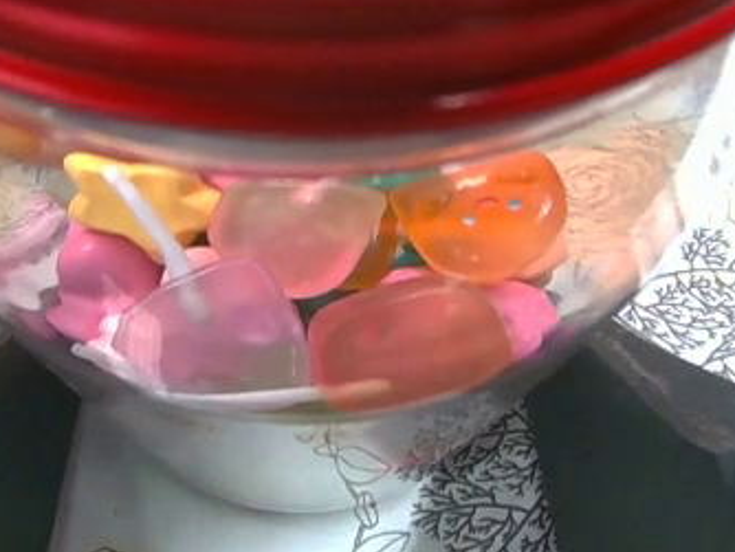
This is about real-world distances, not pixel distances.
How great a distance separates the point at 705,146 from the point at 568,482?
0.08m

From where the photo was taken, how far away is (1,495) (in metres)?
0.11

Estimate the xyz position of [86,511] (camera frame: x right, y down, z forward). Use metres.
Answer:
(-0.045, 0.038, 0.140)

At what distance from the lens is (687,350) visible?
15.7cm

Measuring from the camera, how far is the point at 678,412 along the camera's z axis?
0.297ft

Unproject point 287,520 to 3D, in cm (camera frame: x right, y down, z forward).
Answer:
(-1.3, 3.9, 14.3)

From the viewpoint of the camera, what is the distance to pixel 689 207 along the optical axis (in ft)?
0.55

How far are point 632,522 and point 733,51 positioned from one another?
4.60 inches

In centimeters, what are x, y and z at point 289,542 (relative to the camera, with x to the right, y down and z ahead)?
(-1.3, 4.2, 14.1)

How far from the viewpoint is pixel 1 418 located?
0.344 feet

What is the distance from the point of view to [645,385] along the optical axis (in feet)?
0.32

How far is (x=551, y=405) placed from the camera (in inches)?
5.14

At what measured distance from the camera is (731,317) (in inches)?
6.28

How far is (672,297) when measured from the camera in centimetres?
16.0
